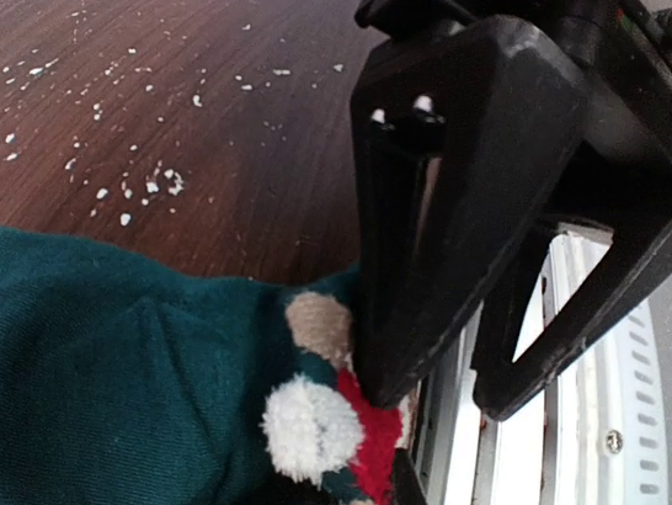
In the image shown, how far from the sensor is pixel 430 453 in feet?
0.369

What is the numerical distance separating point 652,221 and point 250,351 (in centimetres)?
10.2

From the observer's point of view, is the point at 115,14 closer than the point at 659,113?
No

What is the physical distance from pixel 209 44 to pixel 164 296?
133 millimetres

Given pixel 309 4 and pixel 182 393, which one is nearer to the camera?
pixel 182 393

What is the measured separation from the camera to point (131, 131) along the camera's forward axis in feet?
0.437

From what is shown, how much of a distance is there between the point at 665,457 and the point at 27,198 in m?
0.278

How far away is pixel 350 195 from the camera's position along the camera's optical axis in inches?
5.98

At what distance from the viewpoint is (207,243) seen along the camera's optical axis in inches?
4.83

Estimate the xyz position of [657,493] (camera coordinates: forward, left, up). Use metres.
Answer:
(0.123, -0.141, -0.108)

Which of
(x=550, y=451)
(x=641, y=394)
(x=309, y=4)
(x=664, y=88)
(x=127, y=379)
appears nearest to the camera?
(x=664, y=88)

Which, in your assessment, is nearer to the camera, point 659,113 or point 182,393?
point 659,113

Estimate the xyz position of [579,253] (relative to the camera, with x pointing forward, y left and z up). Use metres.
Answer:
(0.183, -0.121, 0.000)

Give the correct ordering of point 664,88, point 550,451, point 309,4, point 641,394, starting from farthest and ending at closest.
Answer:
point 309,4 > point 641,394 > point 550,451 > point 664,88

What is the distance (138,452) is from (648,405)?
204mm

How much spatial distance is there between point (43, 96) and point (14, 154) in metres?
0.031

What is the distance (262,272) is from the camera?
0.407 feet

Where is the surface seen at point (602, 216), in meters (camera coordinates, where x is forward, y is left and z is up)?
(0.091, -0.068, 0.009)

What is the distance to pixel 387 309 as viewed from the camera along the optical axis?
9.2cm

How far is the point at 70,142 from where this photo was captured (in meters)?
0.122

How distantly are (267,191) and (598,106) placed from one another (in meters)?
0.106

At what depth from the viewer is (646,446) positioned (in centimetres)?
13.4

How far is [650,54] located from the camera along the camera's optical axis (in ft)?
0.193
